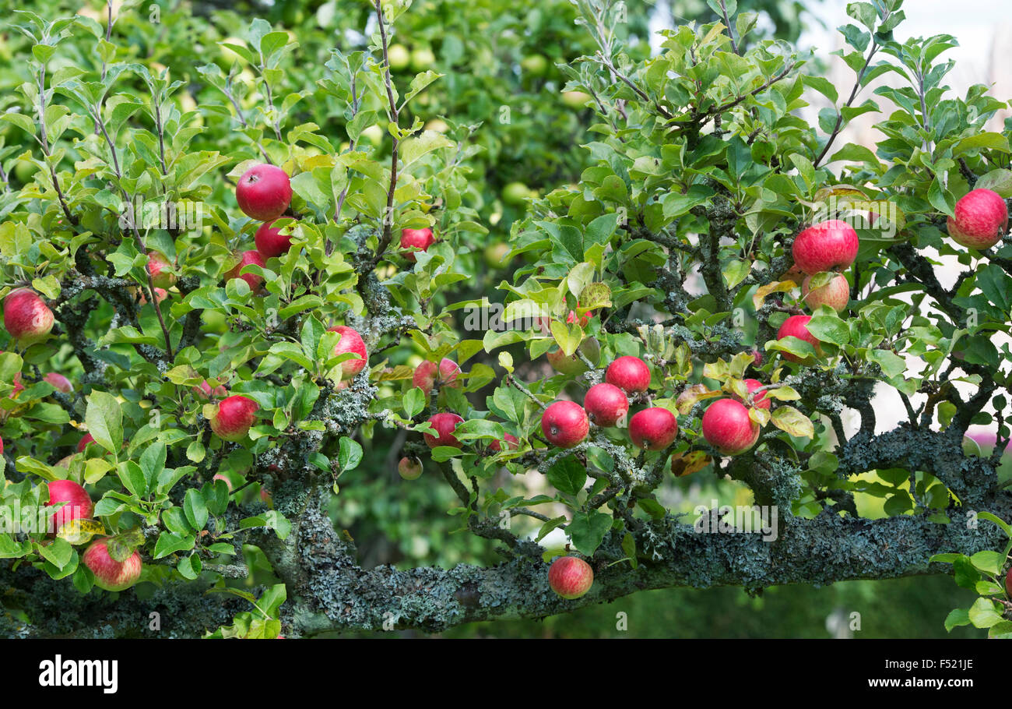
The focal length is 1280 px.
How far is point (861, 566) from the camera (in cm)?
145.9
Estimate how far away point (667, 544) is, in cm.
148.5
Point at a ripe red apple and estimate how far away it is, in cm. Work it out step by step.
Position in the image: (825, 247)
Edges: (795, 257), (856, 236)
Size in pixels = sqrt((856 - 795)^2 + (257 - 236)^2) = 65 px
Real size: about 6.9 cm
Depth = focal length * real size / size in pixels = 1280 * 6.9 / 65 = 135.9 cm
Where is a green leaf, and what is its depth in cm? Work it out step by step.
Position in the image: (105, 421)
Edges: (96, 391), (114, 455)
Size in pixels = sqrt((114 - 96)^2 + (455 - 391)^2) = 66 px
Real size: about 7.1 cm
Depth = focal length * real size / size in pixels = 1280 * 7.1 / 66 = 137.7 cm
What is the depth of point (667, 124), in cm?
138.2
